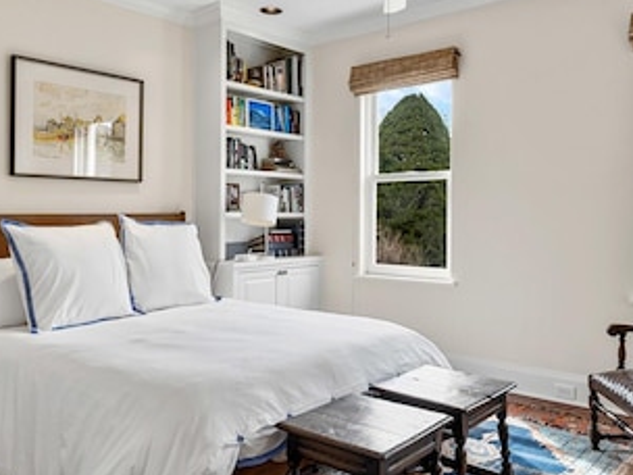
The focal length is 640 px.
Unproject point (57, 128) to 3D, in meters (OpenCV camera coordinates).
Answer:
(-1.56, -0.67, 3.95)

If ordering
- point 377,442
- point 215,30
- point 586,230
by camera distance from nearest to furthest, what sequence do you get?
point 377,442, point 586,230, point 215,30

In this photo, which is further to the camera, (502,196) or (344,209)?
(344,209)

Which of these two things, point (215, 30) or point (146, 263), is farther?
point (215, 30)

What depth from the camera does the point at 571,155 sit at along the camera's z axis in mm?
3760

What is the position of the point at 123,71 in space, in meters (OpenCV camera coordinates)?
(-1.29, -1.12, 4.33)

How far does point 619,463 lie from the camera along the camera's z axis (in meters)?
2.94

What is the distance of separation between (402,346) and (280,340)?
1.91 ft

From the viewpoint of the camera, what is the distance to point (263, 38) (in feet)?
15.9

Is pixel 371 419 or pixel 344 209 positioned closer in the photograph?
pixel 371 419

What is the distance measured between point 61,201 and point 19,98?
0.66 meters

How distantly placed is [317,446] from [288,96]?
3.45 m

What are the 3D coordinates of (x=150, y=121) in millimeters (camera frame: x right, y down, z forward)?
(-1139, -812, 4480)

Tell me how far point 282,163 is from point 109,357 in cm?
287

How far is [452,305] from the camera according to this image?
14.5 feet

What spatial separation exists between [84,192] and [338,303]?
81.7 inches

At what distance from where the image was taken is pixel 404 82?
4.51 meters

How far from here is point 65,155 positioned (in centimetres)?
401

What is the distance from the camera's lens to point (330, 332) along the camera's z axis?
9.96 feet

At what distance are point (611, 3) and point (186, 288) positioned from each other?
2979 millimetres

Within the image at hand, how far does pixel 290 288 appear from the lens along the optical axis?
4970 millimetres

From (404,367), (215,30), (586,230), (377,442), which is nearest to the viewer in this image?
(377,442)

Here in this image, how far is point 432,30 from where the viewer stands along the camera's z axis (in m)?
4.42
